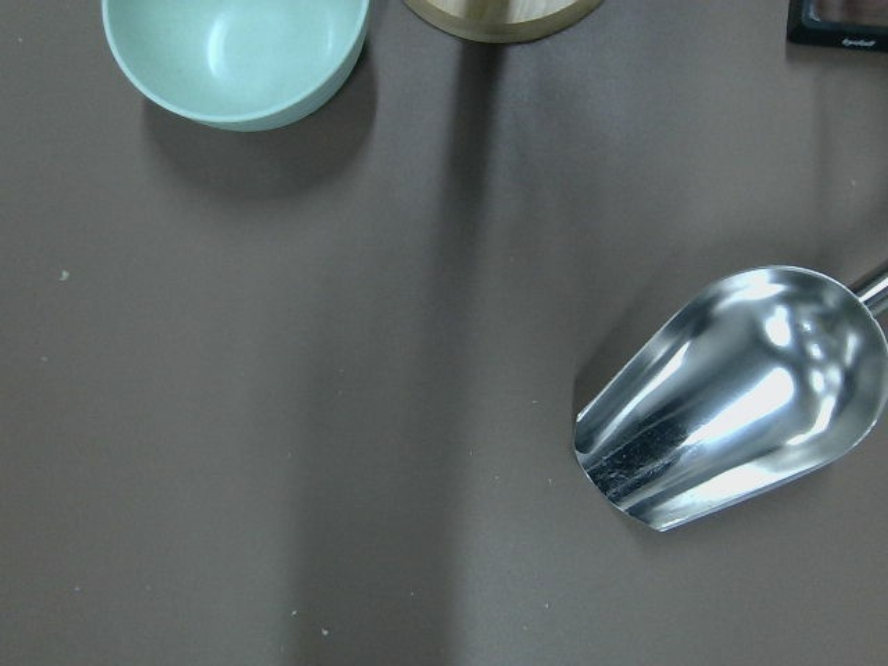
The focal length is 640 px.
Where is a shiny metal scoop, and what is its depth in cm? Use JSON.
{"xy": [759, 385], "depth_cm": 31.0}
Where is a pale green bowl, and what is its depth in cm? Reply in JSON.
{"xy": [244, 65], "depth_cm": 35.7}
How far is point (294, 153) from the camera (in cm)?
36.0
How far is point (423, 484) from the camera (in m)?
0.340
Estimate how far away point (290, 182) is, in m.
0.359
